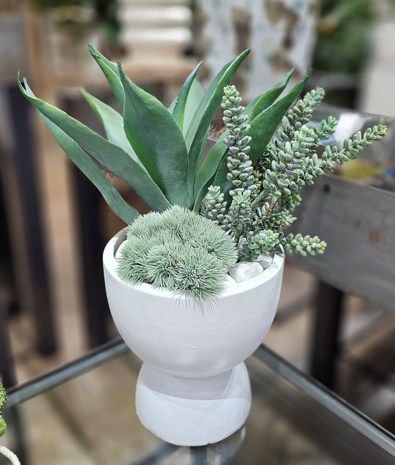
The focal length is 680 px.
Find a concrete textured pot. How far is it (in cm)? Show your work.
Location: (192, 350)
Edges: (123, 229), (207, 443)
Apparent size = √((207 − 123)² + (443 − 229)²) = 230 px
Real size ≈ 19.3 cm
Depth = focal length × real size ÷ apparent size = 680 × 19.3 ÷ 230 = 57.1 cm
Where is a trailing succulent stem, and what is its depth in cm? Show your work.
Location: (275, 176)
Edges: (239, 257), (323, 90)
Apparent size = √((323 − 239)² + (257 − 90)²) = 187 px
Real size ≈ 15.4 cm
Depth = focal length × real size ÷ apparent size = 680 × 15.4 ÷ 187 = 56.0 cm
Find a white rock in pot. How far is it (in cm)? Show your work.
Location: (245, 271)
Edges: (230, 274), (262, 266)
Apparent size = √((262 − 230)² + (274 − 266)²) = 33 px
Real size ≈ 2.7 cm
Depth = focal length × real size ÷ apparent size = 680 × 2.7 ÷ 33 = 55.6 cm
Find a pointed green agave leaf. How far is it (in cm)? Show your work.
Location: (103, 152)
Edges: (18, 81), (168, 205)
Apparent size = √((168 − 18)² + (205 − 81)²) = 195 px
Real size ≈ 16.2 cm
Depth = focal length × real size ÷ apparent size = 680 × 16.2 ÷ 195 = 56.5 cm
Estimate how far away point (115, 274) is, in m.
0.560
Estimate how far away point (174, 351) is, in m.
0.556
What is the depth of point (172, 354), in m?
0.559
